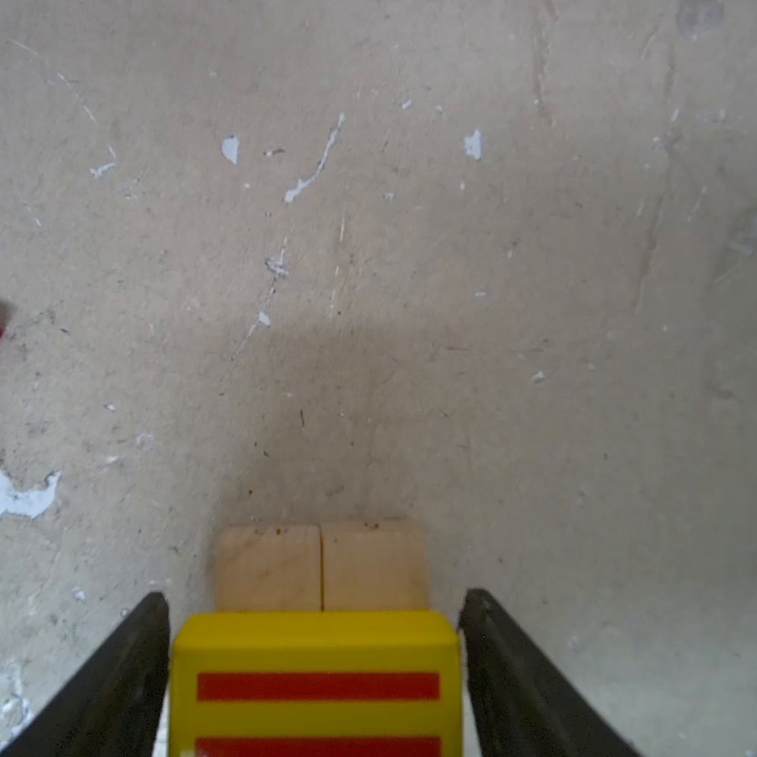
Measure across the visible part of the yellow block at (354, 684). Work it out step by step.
Real size ≈ 5.7 cm
Opposite edges: (170, 684), (460, 684)
Apparent size = 460 - 170 = 290 px
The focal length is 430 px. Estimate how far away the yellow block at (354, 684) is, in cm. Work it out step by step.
Distance from the camera = focal length × real size / apparent size = 430 × 5.7 / 290 = 8.5 cm
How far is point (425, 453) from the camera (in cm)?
11.8
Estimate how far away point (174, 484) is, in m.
0.115
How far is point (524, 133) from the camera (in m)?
0.129
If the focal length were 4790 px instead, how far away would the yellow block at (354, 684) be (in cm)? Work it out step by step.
Distance from the camera = focal length × real size / apparent size = 4790 × 5.7 / 290 = 94.1 cm
